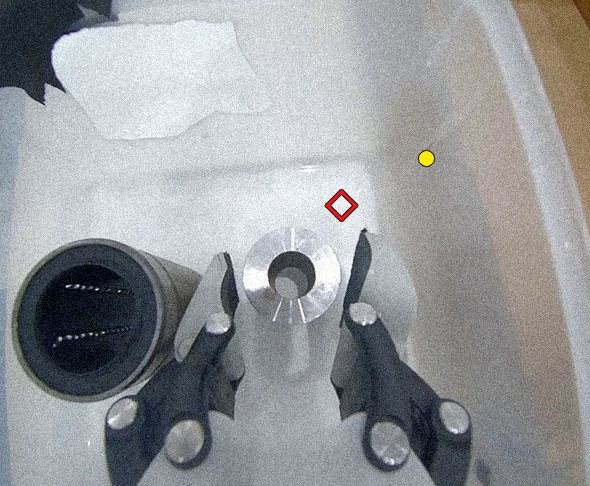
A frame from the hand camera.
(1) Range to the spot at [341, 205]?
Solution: 16.4 centimeters.
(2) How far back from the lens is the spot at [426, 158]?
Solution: 11.5 centimeters.
